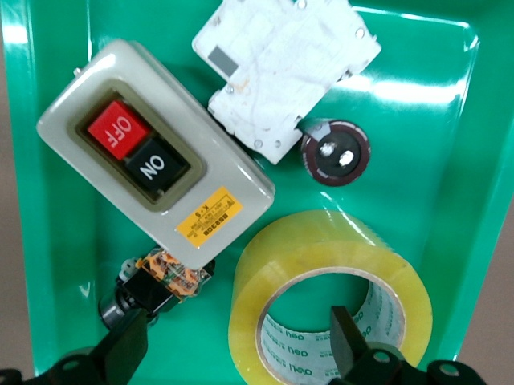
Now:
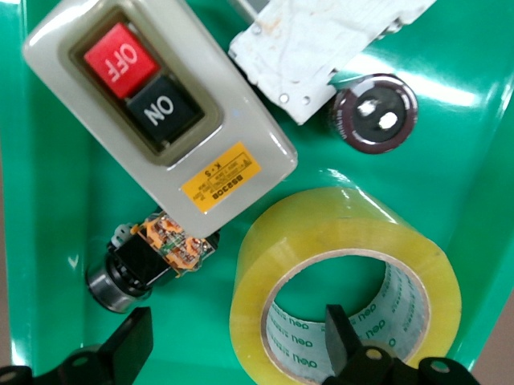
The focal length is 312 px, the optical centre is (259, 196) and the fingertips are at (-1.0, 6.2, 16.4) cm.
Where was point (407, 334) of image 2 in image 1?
[389, 338]
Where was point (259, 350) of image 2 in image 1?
[257, 363]
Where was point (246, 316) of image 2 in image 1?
[242, 333]
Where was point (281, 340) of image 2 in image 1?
[278, 352]
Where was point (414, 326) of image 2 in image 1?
[393, 330]
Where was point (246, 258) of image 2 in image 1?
[240, 281]
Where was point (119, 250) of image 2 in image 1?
[126, 284]
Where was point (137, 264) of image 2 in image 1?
[143, 294]
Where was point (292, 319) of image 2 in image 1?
[288, 332]
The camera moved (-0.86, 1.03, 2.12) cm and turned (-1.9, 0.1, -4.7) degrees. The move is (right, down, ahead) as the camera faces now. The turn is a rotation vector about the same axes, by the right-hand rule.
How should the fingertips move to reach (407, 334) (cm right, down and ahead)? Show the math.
Same point in image 1: (389, 338)
Lens distortion: small
With the camera's turn undone = (389, 338) rotated by (1.9, -0.1, 4.7) degrees = (375, 336)
Disparity in x = 375 − 407 = -32 px
Pixels from centre = 375 − 259 = 116 px
Depth = (focal length × move right − pixels from centre × move ahead) / disparity = (312 × (-0.86) − 116 × 2.12) / (-32) = (-268.32 − 245.92) / (-32) = -514.24 / (-32) = 16.1 cm
Right of the camera ≈ 7.7 cm
Down from the camera ≈ 7.3 cm
From the fingertips = (right, down, depth) − fingertips = (7.7, 7.3, 16.1) − (-1.0, 6.2, 16.4) = (8.7, 1.1, -0.3) cm
Between the fingers? no
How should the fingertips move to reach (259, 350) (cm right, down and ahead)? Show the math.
Same point in image 1: (257, 363)
Lens distortion: small
With the camera's turn undone = (257, 363) rotated by (1.9, -0.1, 4.7) degrees = (243, 349)
Disparity in x = 243 − 259 = -16 px
Pixels from centre = 243 − 259 = -16 px
Depth = (focal length × move right − pixels from centre × move ahead) / disparity = (312 × (-0.86) − (-16) × 2.12) / (-16) = (-268.32 − (-33.92)) / (-16) = -234.4 / (-16) = 14.7 cm
Right of the camera = (x − centre x) × depth / focal length = (259 − 259) × 14.7 / 312 = 0.0 cm
Down from the camera = (y − centre y) × depth / focal length = (350 − 196) × 14.7 / 312 = 7.3 cm
From the fingertips = (right, down, depth) − fingertips = (0.0, 7.3, 14.7) − (-1.0, 6.2, 16.4) = (1.0, 1.1, -1.7) cm
Between the fingers? yes
